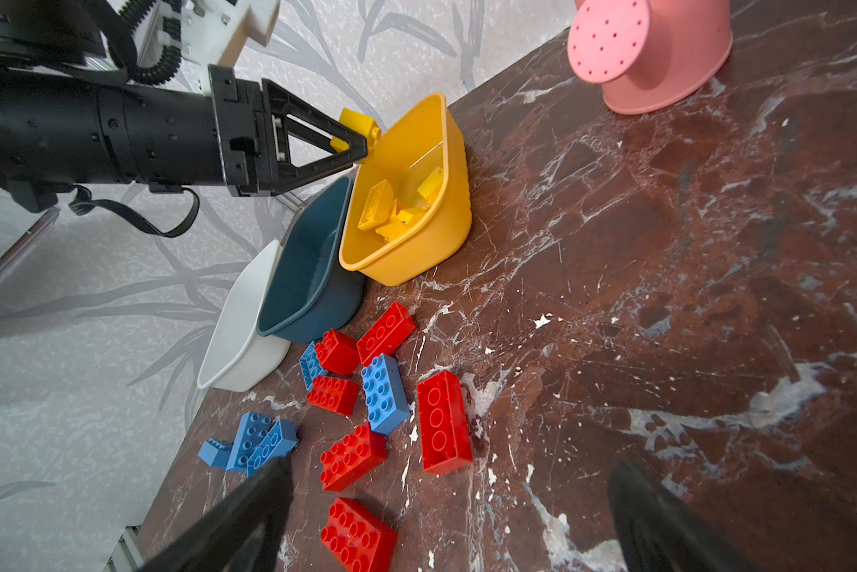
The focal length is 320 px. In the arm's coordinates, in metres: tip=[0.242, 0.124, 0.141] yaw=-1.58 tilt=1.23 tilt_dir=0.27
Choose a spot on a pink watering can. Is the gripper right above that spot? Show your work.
Pink watering can: pixel (633, 60)
Going straight down, the gripper lands at: (590, 510)
Gap right in the picture ≈ 0.108 m
Gap up in the picture ≈ 0.178 m
Picture right, in the arm's axes = (cos(yaw), sin(yaw)) = (cos(-1.58), sin(-1.58)) = (-0.009, -1.000)
Picture up, in the arm's axes = (-sin(yaw), cos(yaw)) = (1.000, -0.009)
Move = gap right × picture right + gap up × picture up = 0.108 × (-0.009, -1.000) + 0.178 × (1.000, -0.009) = (0.177, -0.110) m
Goal = tip + move = (0.242, 0.124) + (0.177, -0.110) = (0.419, 0.014) m
Distance to move = √(0.177² + (-0.110)²) = 0.208 m
Lined up (within 0.02 m)? 0.208 ≥ 0.02, so no
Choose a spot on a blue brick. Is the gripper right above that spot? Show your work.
Blue brick: pixel (385, 398)
Going straight down, the gripper lands at: (590, 510)
Gap right in the picture ≈ -0.153 m
Gap up in the picture ≈ 0.091 m
Picture right, in the arm's axes = (cos(yaw), sin(yaw)) = (cos(-1.58), sin(-1.58)) = (-0.009, -1.000)
Picture up, in the arm's axes = (-sin(yaw), cos(yaw)) = (1.000, -0.009)
Move = gap right × picture right + gap up × picture up = -0.153 × (-0.009, -1.000) + 0.091 × (1.000, -0.009) = (0.092, 0.152) m
Goal = tip + move = (0.242, 0.124) + (0.092, 0.152) = (0.334, 0.276) m
Distance to move = √(0.092² + 0.152²) = 0.178 m
Lined up (within 0.02 m)? 0.178 ≥ 0.02, so no
